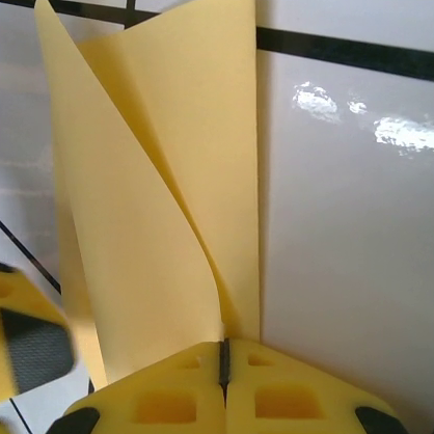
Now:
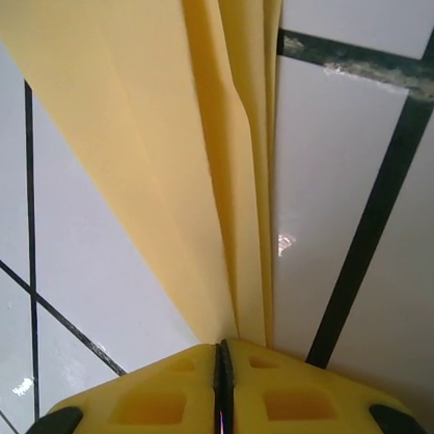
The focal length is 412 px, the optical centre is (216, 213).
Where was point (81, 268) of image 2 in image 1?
out of view
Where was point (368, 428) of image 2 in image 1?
on the gripper
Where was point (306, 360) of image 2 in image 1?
on the gripper
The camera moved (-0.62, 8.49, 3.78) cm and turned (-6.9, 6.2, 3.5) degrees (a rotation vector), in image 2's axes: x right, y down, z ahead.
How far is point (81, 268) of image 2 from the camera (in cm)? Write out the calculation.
In image 1: out of view, so can't triangulate
Depth by eye ≈ 12.3 cm
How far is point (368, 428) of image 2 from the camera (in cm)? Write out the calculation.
In image 1: it moves with the camera, so can't triangulate
Depth by eye ≈ 5.7 cm
